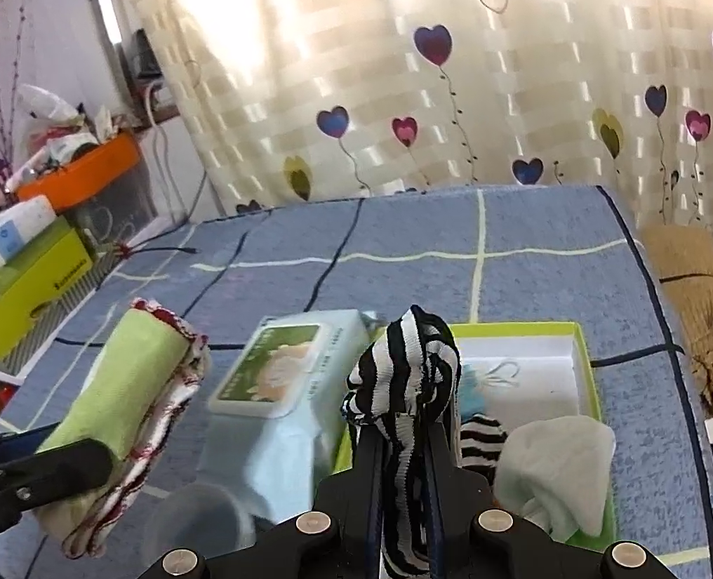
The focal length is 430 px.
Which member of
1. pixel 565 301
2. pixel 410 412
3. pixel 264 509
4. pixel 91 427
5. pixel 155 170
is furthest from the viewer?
pixel 155 170

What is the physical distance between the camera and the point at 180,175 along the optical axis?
0.837 m

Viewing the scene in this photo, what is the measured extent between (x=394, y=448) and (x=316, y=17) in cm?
59.9

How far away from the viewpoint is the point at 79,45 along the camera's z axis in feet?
2.248

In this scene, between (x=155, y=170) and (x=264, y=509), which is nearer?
(x=264, y=509)

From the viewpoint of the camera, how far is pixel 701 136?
47.1 cm

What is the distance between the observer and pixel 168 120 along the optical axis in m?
0.765

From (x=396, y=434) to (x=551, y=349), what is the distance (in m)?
0.233

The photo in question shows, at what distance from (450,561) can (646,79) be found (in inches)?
23.99

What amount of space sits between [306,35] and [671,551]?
67.6 centimetres

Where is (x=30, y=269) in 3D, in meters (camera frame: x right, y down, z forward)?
(-0.584, -0.050, 0.609)

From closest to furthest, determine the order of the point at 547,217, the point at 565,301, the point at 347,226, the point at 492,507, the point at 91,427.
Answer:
1. the point at 492,507
2. the point at 91,427
3. the point at 565,301
4. the point at 547,217
5. the point at 347,226

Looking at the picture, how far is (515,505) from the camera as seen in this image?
18.2 cm

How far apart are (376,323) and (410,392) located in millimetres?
266

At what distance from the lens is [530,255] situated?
1.359 ft

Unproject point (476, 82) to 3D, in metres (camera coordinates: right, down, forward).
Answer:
(0.163, -0.298, 0.548)

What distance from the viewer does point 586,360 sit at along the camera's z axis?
25.4cm

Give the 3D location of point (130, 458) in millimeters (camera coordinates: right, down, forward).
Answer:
(-93, 65, 147)

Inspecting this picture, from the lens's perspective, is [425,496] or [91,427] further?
[91,427]

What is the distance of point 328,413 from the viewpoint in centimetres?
25.1

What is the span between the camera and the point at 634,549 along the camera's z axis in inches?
2.30

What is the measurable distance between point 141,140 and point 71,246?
262mm

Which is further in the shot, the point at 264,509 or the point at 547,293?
the point at 547,293
